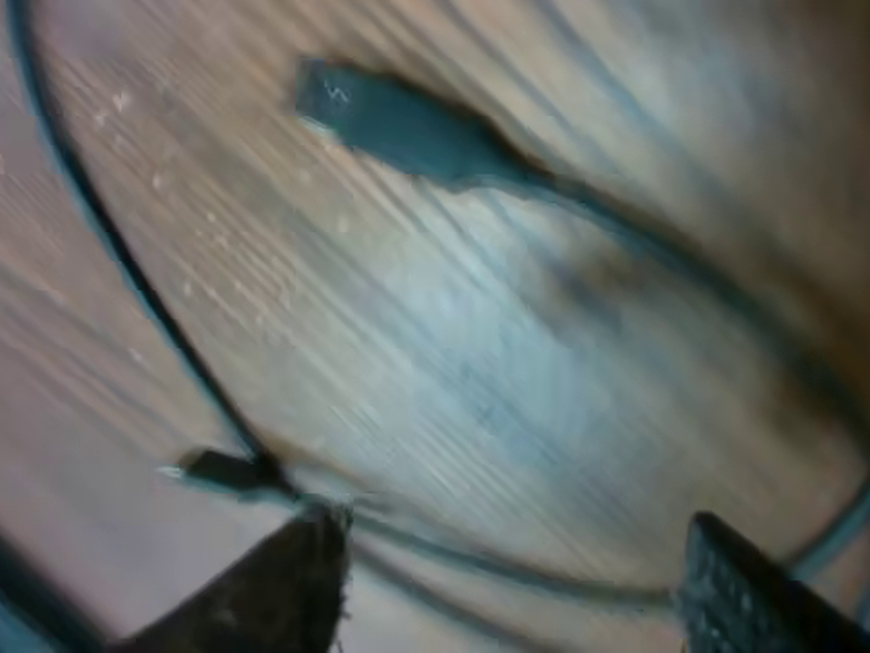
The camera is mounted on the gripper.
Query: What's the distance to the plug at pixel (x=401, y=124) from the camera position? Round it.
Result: About 11 centimetres
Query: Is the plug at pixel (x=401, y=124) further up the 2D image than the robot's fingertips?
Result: Yes
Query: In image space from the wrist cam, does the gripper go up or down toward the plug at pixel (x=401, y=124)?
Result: Up
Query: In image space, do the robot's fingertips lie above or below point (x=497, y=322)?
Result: Below
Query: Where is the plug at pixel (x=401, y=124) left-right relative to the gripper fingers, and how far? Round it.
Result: Left 2 centimetres
